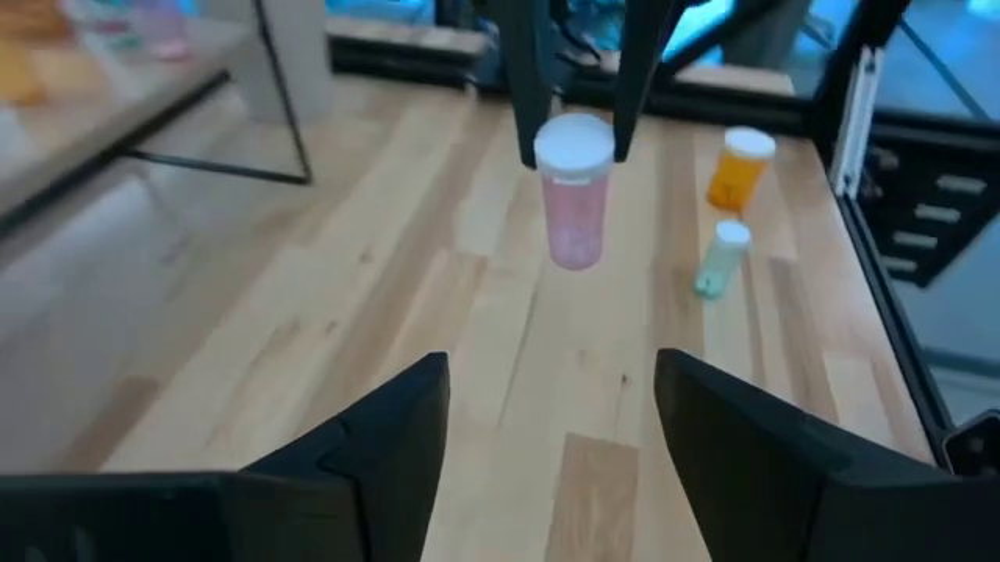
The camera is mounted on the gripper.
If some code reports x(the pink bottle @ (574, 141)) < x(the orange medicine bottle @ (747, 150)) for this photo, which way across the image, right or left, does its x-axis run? right
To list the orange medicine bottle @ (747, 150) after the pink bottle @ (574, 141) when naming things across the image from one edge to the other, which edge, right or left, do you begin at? left
